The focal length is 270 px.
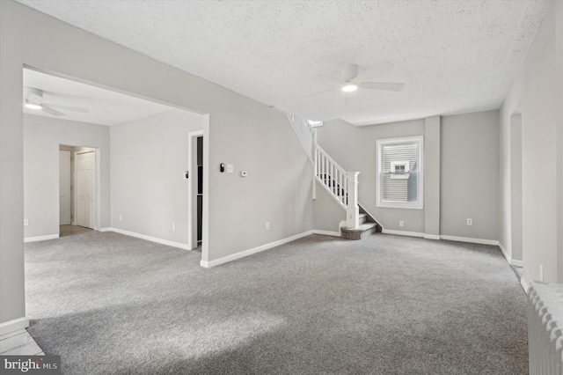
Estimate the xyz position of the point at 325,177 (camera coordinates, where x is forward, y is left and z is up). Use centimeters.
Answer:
(675, -109, 25)

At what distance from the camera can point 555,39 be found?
203 centimetres

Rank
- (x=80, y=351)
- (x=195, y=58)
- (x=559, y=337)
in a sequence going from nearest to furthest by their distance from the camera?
(x=559, y=337)
(x=80, y=351)
(x=195, y=58)

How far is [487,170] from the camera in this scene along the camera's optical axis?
17.4ft

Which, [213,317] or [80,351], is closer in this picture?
[80,351]

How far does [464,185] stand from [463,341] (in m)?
4.44

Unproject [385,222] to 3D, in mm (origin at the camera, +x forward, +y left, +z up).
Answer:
(6441, -2500, -833)

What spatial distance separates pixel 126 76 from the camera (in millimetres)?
2842

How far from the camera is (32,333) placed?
2.12 m

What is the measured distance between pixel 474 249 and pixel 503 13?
156 inches

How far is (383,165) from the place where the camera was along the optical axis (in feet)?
21.5

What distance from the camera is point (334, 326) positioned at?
223 cm

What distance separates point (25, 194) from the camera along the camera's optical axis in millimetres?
5637

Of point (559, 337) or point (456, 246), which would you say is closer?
point (559, 337)

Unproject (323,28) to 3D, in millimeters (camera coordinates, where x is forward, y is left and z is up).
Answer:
(2506, -390, 1481)

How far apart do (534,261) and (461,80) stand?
2.47 m

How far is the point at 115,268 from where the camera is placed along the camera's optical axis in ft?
12.2

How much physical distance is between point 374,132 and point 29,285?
22.1 ft

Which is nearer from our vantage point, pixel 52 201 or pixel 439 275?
pixel 439 275

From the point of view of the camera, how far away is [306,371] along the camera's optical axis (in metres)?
1.68

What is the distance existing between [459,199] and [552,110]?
153 inches

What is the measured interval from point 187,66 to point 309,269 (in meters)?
3.07

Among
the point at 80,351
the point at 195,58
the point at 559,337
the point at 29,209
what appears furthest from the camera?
the point at 29,209
